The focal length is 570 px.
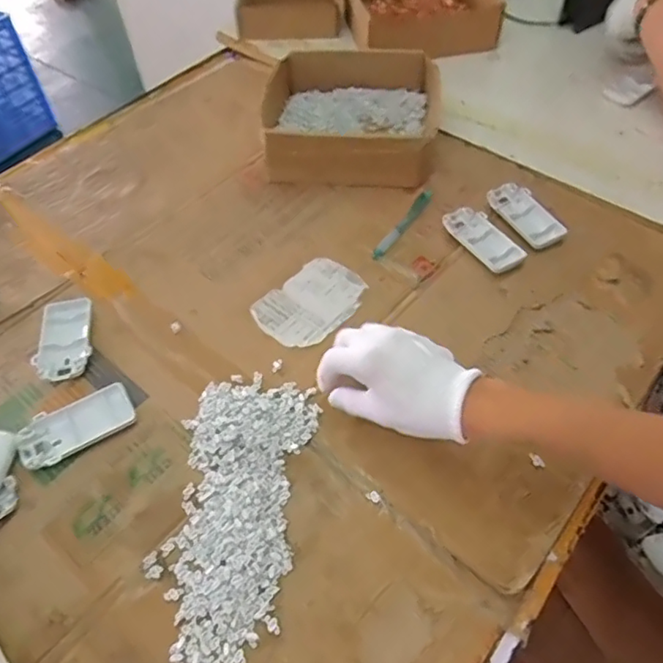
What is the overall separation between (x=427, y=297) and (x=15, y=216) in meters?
0.494

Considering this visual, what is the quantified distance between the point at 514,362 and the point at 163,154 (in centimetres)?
50.7

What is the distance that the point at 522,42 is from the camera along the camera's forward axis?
857 millimetres

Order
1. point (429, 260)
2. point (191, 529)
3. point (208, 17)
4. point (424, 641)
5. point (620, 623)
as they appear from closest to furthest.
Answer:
1. point (424, 641)
2. point (191, 529)
3. point (429, 260)
4. point (620, 623)
5. point (208, 17)

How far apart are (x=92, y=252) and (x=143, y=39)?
945 millimetres

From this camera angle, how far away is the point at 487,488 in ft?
1.537

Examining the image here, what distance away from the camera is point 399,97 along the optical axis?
2.479 feet

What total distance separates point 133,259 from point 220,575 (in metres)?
0.357

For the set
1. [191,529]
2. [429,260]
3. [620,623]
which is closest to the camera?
[191,529]

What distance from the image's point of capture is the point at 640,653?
70.6 cm

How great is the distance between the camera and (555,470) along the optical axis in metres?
0.472

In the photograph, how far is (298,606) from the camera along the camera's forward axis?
0.417 metres

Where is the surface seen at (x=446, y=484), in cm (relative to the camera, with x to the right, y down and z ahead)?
(9.4, 12.6, 46.7)

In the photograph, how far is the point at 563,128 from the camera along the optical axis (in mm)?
718

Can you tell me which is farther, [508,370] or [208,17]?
[208,17]

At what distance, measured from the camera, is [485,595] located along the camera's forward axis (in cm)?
42.2

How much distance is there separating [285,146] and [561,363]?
0.385 m

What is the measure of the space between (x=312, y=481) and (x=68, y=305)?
12.08 inches

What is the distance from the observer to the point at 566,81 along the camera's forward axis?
0.783 meters

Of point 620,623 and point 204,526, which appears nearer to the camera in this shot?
point 204,526

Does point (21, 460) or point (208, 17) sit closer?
point (21, 460)

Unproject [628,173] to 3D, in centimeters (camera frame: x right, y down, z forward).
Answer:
(34.9, -18.6, 67.0)

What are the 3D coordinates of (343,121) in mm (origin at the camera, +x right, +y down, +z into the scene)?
(16, -280, 758)
